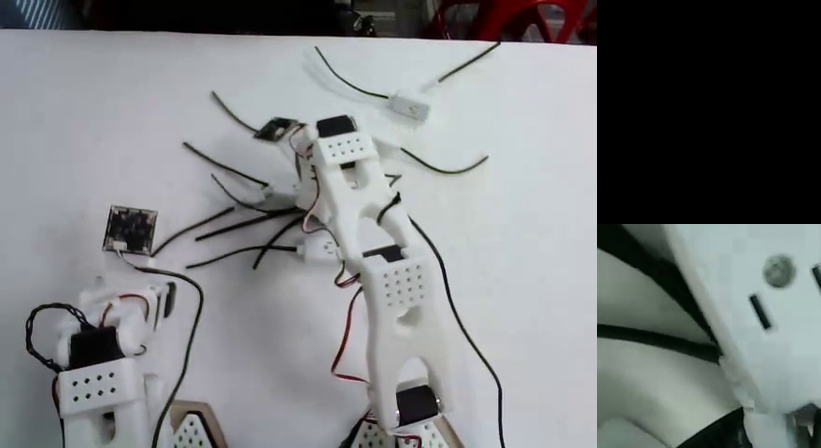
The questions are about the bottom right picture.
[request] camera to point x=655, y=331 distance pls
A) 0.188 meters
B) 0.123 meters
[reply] B) 0.123 meters
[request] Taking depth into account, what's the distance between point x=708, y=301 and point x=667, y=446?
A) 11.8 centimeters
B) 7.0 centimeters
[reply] B) 7.0 centimeters
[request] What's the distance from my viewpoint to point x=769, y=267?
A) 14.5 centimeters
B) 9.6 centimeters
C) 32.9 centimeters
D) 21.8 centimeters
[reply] B) 9.6 centimeters
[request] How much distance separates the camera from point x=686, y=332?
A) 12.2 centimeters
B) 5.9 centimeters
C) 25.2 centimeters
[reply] A) 12.2 centimeters
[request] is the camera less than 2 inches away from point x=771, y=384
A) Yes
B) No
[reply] B) No
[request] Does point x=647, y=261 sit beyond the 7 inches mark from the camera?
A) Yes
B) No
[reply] B) No
